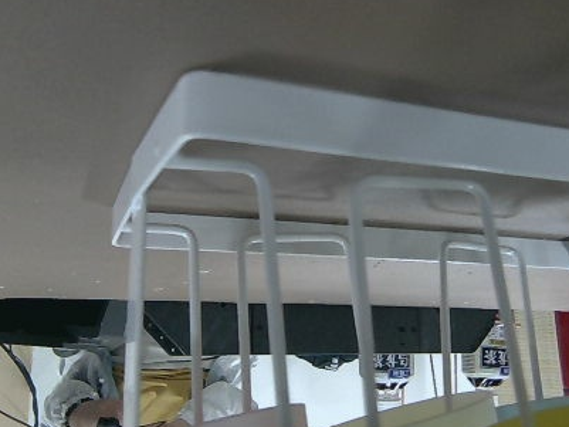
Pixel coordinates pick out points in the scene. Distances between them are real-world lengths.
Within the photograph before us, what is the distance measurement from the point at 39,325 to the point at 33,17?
0.508 meters

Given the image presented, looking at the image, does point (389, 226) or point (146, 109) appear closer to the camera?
point (146, 109)

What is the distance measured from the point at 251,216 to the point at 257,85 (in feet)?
0.427

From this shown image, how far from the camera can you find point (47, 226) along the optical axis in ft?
0.910

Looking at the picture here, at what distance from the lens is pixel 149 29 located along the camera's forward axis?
11.8 cm

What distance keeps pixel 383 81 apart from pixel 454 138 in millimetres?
25

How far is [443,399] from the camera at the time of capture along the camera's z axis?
24.9 cm

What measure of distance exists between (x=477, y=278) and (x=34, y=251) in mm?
287

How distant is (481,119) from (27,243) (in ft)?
0.752

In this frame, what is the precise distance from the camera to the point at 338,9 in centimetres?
11.1

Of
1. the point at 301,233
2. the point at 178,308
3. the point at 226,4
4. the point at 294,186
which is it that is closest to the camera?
the point at 226,4

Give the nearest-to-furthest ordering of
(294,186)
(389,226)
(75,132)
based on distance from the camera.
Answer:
(75,132) < (294,186) < (389,226)

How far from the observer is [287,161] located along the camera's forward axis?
7.54 inches

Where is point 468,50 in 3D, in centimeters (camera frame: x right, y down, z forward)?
(3.6, -3.2, 12.5)

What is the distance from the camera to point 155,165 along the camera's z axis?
6.08 inches

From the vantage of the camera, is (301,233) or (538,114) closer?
(538,114)

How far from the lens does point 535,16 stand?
0.370 ft

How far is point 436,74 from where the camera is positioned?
13.6 cm

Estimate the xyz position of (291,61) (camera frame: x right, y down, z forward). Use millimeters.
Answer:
(1, -30, 130)

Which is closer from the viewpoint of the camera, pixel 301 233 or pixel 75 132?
pixel 75 132

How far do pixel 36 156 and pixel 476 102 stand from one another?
120mm

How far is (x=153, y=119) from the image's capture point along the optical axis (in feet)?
0.525

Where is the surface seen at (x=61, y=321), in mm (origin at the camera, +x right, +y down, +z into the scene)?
(-192, 93, 583)
